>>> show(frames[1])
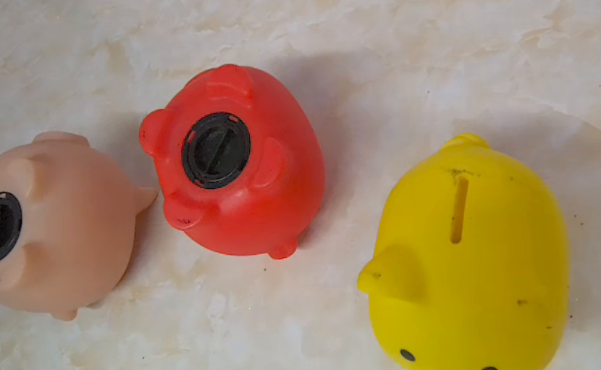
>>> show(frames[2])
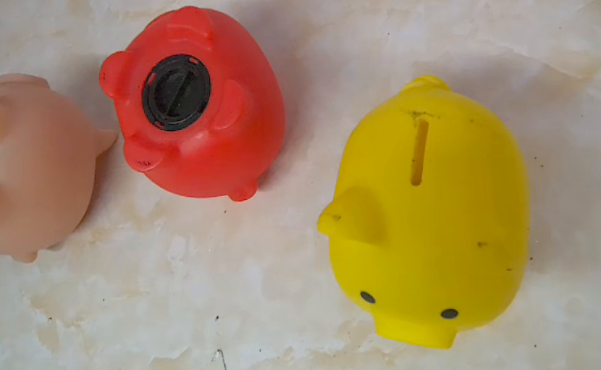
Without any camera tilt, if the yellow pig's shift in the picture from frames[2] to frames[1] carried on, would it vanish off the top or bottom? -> bottom
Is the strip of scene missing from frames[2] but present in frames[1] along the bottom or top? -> top
